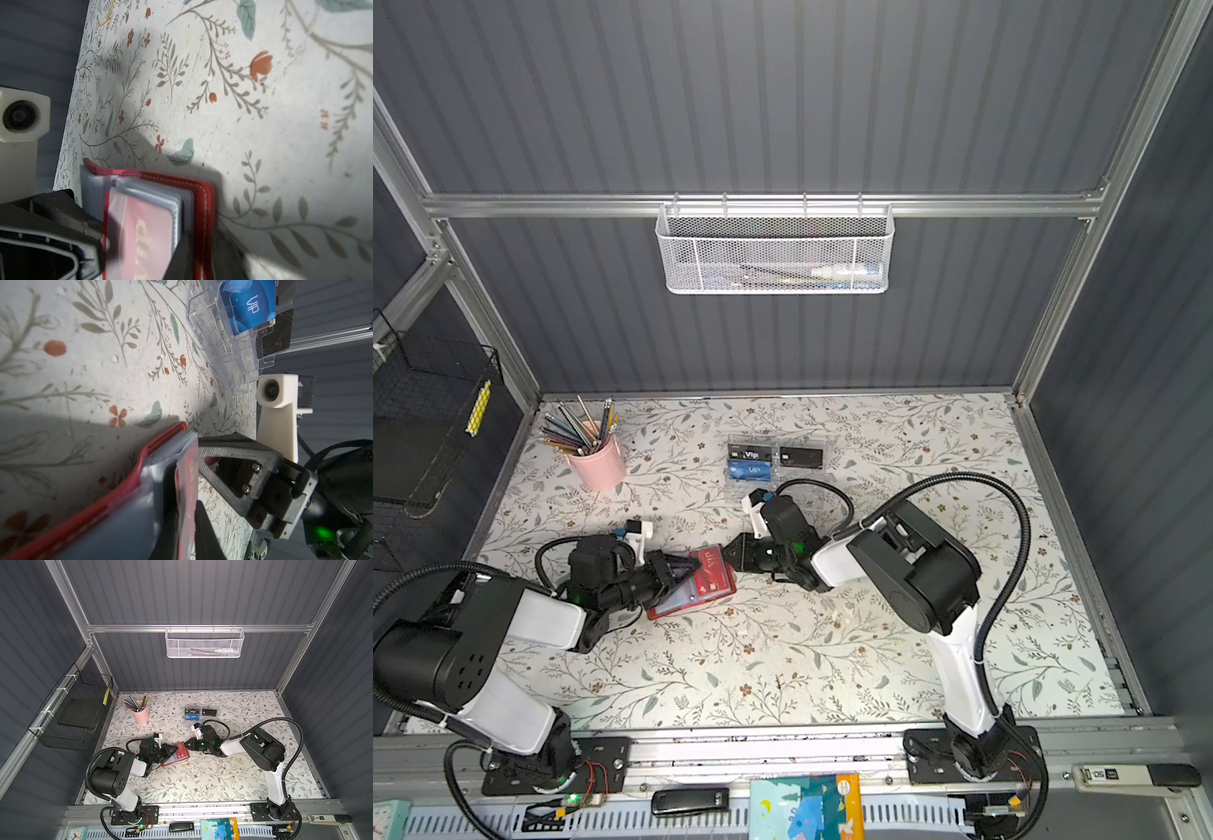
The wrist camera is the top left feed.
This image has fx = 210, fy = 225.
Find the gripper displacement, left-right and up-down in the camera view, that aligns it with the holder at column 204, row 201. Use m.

0.001 metres left / 0.019 metres up

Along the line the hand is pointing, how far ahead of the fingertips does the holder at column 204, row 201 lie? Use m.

0.006 metres

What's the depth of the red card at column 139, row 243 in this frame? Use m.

0.101 metres

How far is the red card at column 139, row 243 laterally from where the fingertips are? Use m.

0.033 metres left

